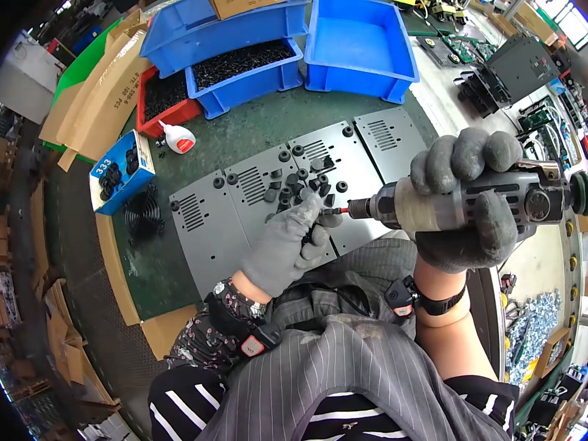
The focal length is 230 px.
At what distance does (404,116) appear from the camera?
35.9 cm

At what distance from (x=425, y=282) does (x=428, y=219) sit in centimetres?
13.2

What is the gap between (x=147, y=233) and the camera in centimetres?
36.3

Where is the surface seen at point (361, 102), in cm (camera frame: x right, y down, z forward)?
(12.5, -22.5, 37.2)

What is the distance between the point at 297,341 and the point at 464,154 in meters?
0.257

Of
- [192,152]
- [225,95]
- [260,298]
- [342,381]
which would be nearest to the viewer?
[342,381]

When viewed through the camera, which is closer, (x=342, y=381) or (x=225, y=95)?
(x=342, y=381)

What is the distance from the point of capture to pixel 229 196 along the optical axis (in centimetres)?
35.4

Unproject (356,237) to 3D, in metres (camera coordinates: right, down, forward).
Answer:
(0.096, 0.026, 0.337)

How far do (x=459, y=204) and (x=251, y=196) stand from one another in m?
0.293

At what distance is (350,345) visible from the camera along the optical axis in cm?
21.4

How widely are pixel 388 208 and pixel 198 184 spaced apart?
0.314 m

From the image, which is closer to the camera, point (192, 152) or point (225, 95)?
point (225, 95)

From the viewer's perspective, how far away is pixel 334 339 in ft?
0.714

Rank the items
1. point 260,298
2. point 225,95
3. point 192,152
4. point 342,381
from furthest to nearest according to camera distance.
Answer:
point 192,152
point 225,95
point 260,298
point 342,381

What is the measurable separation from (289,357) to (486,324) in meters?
0.512

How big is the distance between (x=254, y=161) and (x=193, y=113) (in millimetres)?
185

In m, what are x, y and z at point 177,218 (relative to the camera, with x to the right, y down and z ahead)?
(-0.203, -0.005, 0.356)

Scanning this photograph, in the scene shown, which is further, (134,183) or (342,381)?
(134,183)

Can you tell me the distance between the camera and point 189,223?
1.161 ft

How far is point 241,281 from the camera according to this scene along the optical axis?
0.248 meters

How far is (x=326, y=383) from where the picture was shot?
189 mm

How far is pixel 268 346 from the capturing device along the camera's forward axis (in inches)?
9.57
